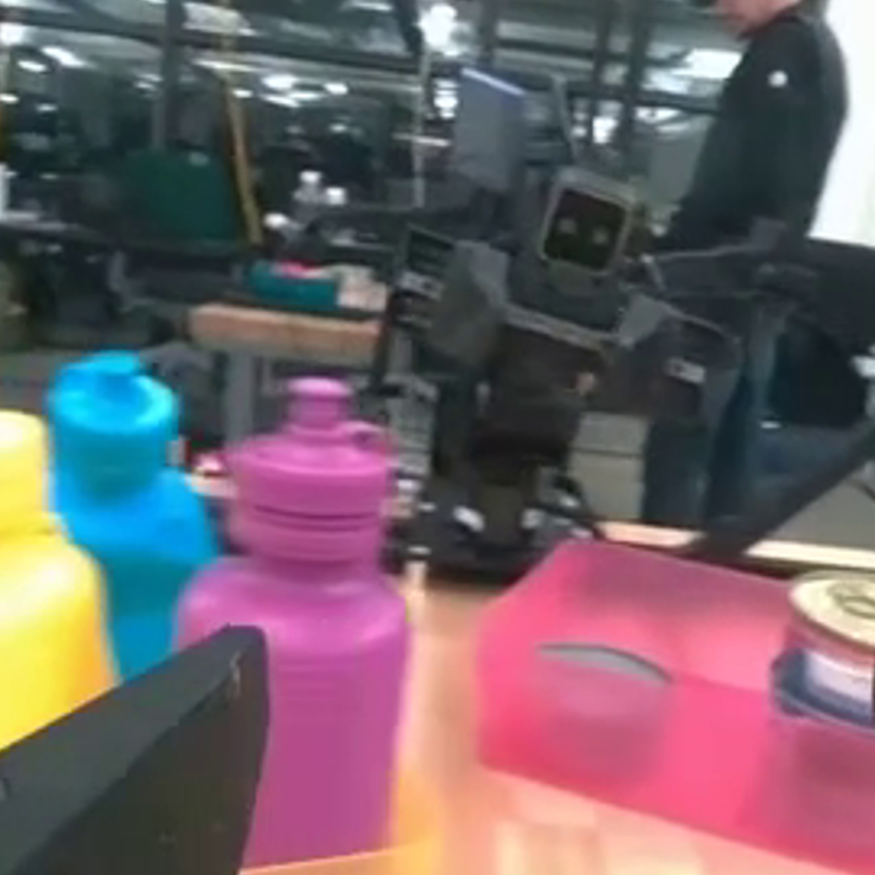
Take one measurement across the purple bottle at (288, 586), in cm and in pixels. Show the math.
Actual size ~ 12.9 cm
Edge pixels: (273, 435), (316, 857)
Apparent size = sqrt((316 - 273)**2 + (857 - 435)**2) = 424 px
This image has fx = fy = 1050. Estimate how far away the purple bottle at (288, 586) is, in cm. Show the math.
Distance = focal length * actual size / apparent size = 1050 * 12.9 / 424 = 31.9 cm
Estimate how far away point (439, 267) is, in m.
0.569
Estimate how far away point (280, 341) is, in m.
1.976
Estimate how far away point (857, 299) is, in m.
3.202
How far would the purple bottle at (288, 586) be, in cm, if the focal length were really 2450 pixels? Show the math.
Distance = focal length * actual size / apparent size = 2450 * 12.9 / 424 = 74.5 cm
